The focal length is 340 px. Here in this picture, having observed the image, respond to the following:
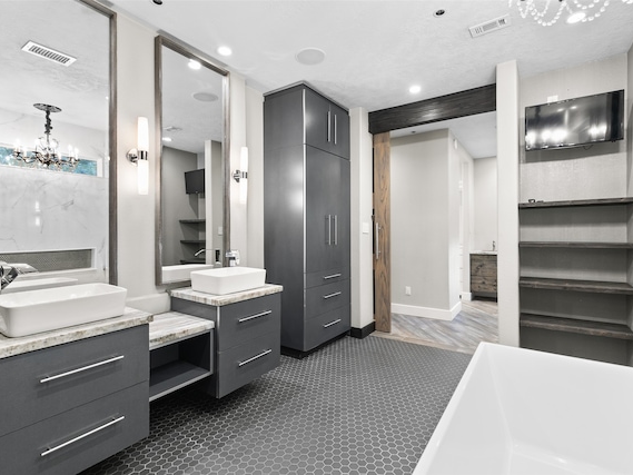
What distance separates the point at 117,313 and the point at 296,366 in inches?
67.6

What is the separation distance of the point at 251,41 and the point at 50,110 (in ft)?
4.51

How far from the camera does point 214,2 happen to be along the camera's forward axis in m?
2.08

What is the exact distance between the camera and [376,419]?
2.13 m

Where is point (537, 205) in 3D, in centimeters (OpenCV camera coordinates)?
(181, -26, 277)

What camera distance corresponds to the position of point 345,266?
12.3ft

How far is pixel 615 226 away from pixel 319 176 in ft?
8.31

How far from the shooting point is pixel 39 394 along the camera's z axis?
4.44ft

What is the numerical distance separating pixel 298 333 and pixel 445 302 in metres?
2.40

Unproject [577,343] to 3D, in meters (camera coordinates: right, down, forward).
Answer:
(2.29, 0.93, 2.96)

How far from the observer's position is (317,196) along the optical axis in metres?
3.29

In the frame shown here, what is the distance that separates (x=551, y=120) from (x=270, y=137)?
2.45 metres

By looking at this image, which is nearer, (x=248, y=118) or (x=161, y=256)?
(x=161, y=256)

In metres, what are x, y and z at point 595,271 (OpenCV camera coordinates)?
(2.36, 0.29, 2.86)

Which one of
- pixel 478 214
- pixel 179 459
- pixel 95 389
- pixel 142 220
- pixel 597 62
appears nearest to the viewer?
pixel 95 389

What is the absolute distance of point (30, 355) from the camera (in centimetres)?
134

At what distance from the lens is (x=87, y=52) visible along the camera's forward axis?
2034mm

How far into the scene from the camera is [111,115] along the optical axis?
2.13 metres

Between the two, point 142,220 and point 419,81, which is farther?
point 419,81

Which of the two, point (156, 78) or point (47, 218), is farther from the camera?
point (156, 78)

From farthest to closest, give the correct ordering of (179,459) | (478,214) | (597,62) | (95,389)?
(478,214), (597,62), (179,459), (95,389)

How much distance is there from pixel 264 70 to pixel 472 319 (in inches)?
158

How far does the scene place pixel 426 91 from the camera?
11.1 feet
